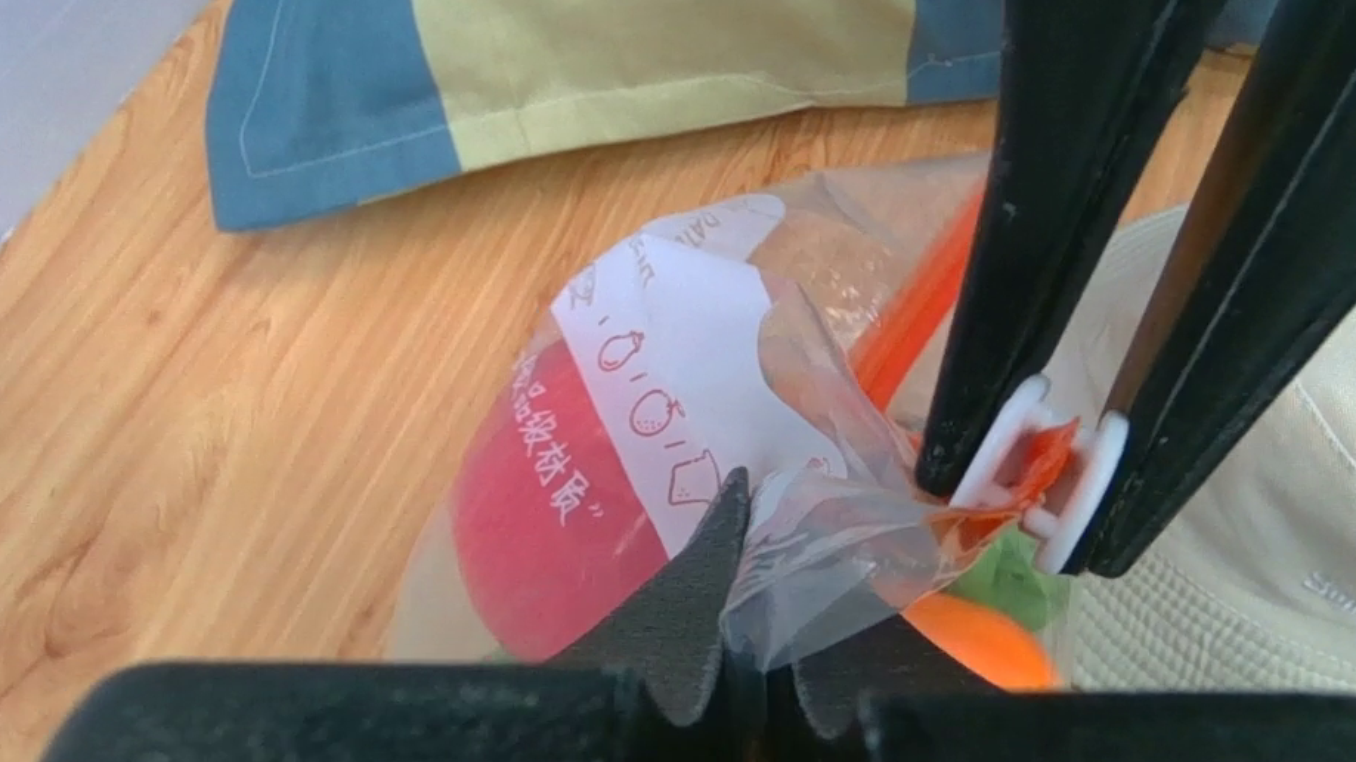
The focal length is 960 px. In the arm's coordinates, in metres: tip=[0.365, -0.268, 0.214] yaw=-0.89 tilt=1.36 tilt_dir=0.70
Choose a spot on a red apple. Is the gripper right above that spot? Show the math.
Red apple: pixel (529, 529)
Going straight down, the gripper lands at: (834, 712)
Offset right in the picture ~ -0.043 m
Offset up in the picture ~ 0.003 m
Picture right, in the arm's axes = (cos(yaw), sin(yaw)) = (cos(-0.89), sin(-0.89)) = (0.629, -0.777)
Picture up, in the arm's axes = (-sin(yaw), cos(yaw)) = (0.777, 0.629)
Move = offset right * picture right + offset up * picture up = -0.043 * (0.629, -0.777) + 0.003 * (0.777, 0.629) = (-0.025, 0.035) m
Target = tip + move = (0.365, -0.268) + (-0.025, 0.035) = (0.340, -0.233) m
Distance to move = sqrt((-0.025)**2 + 0.035**2) = 0.043 m
Lined up (within 0.02 m)? 0.043 >= 0.02, so no
